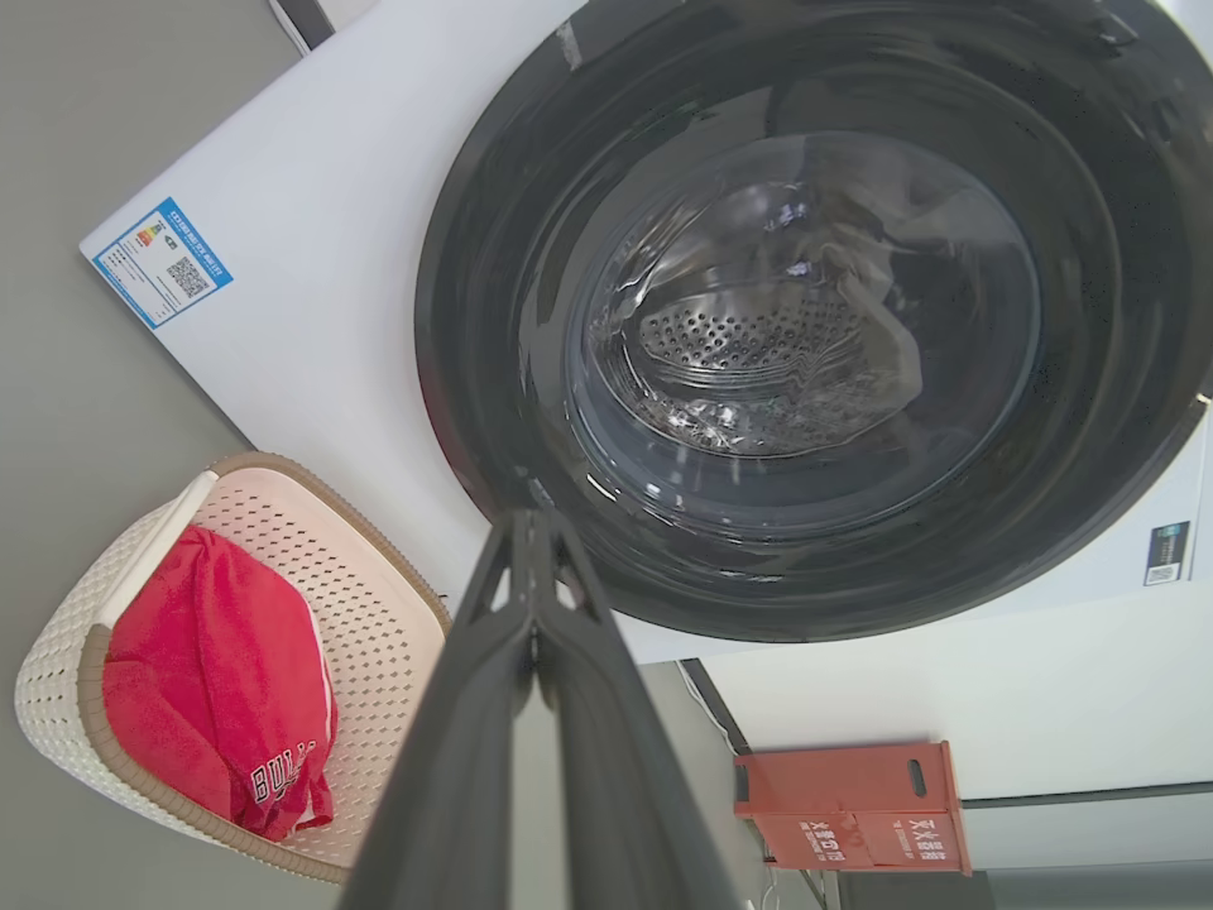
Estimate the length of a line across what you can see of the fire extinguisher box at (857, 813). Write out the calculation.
Real size ~ 45.0 cm
Edges: (752, 820), (960, 808)
Apparent size = sqrt((960 - 752)**2 + (820 - 808)**2) = 208 px
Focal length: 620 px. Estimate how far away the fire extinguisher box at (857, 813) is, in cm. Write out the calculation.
Depth = focal length * real size / apparent size = 620 * 45.0 / 208 = 134.1 cm
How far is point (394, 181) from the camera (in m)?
0.384
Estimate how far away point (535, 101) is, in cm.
32.3
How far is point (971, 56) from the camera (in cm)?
27.6
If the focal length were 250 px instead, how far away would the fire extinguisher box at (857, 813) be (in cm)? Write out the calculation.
Depth = focal length * real size / apparent size = 250 * 45.0 / 208 = 54.1 cm
